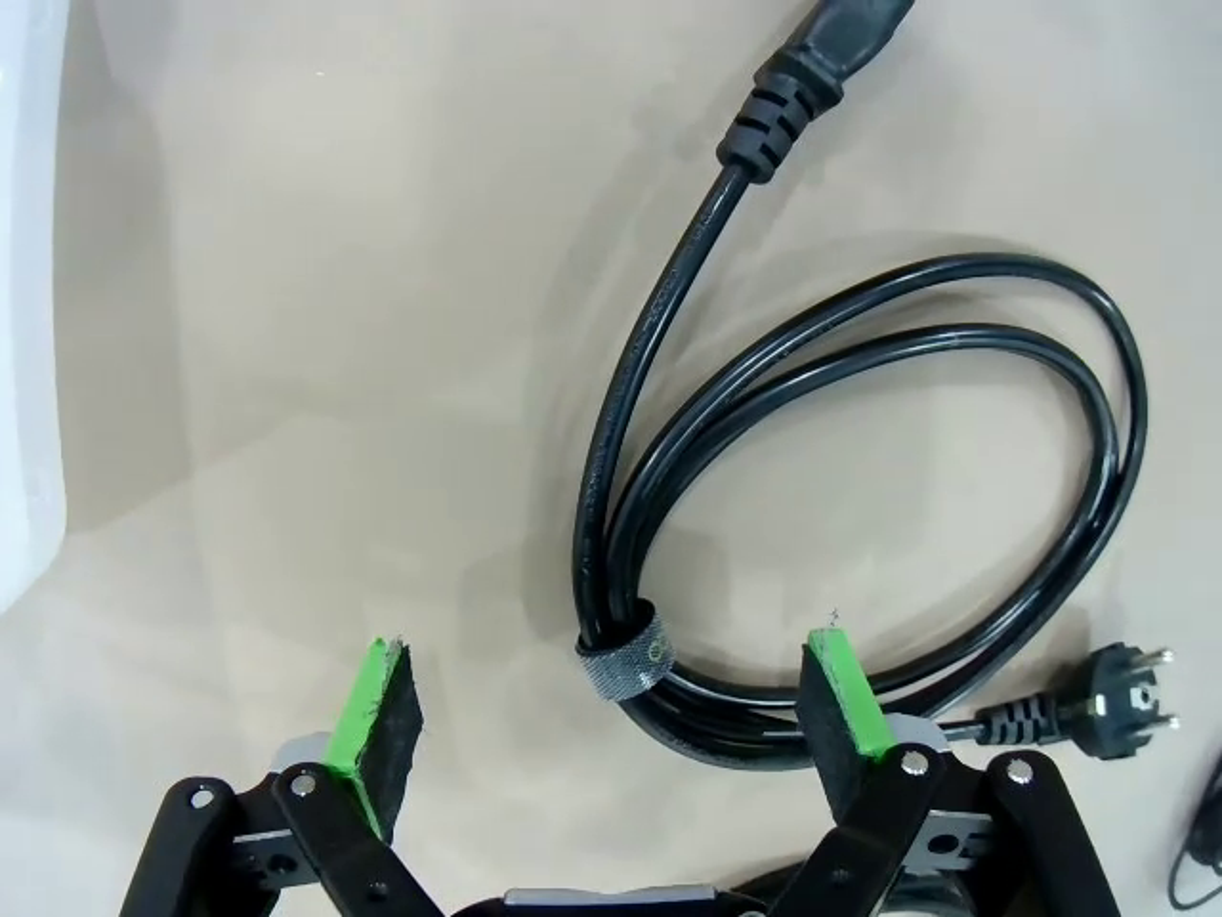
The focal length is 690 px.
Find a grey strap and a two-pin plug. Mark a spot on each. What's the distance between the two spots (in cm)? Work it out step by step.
Grey strap: at (627, 665), depth ≈ 14.4 cm
Two-pin plug: at (1125, 698), depth ≈ 15.3 cm
Gap in the image plane ≈ 14.8 cm
Depth gap = 15.3 - 14.4 = 0.9 cm
Total distance = √(gap in the image plane² + depth gap²) = √(14.8² + 0.9²) = 14.8 cm
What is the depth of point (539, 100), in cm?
13.0
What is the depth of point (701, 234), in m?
0.128
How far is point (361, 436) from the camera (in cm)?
14.4
